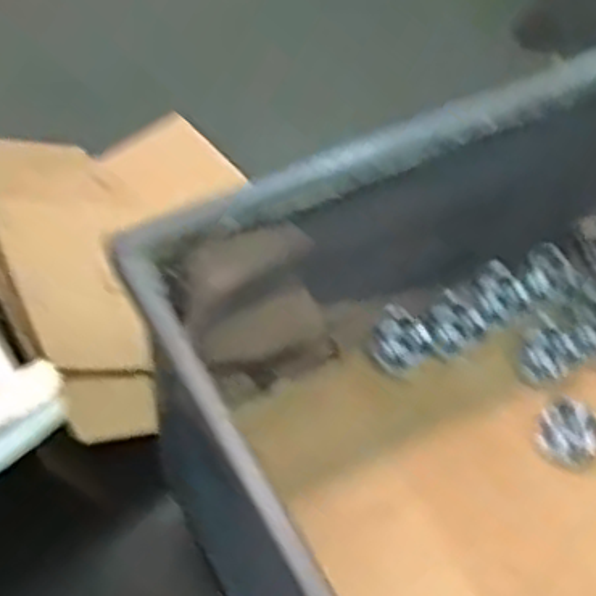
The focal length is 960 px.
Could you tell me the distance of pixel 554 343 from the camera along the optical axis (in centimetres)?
131.5

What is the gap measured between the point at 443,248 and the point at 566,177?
180 mm

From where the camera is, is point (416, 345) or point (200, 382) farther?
point (416, 345)

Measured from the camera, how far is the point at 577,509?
1196 mm

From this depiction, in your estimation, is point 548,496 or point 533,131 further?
point 548,496

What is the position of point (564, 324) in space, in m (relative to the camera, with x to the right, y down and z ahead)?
(0.363, 0.038, 1.330)

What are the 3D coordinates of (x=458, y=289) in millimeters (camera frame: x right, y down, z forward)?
(218, -11, 1329)

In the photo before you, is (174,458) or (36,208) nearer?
(174,458)

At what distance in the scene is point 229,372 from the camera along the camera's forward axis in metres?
1.477

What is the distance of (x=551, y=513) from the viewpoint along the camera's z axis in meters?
1.191

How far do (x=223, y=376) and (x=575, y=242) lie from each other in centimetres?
55.1

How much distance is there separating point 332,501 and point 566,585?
0.985 ft

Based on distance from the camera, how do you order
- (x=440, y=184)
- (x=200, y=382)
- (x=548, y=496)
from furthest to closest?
(x=548, y=496)
(x=440, y=184)
(x=200, y=382)

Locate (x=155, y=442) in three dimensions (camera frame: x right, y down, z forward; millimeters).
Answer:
(-191, 193, 1272)

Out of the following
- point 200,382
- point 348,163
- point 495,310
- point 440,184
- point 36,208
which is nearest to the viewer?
point 200,382

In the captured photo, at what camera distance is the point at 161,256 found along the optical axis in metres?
0.873

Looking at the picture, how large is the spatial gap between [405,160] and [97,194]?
803mm

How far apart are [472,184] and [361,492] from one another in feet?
1.267

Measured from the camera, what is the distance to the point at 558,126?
1074mm

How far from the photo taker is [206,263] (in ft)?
3.043

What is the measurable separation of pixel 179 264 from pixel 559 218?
666 millimetres

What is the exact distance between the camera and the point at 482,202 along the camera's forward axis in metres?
1.196

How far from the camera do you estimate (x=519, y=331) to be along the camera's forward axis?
132.0cm
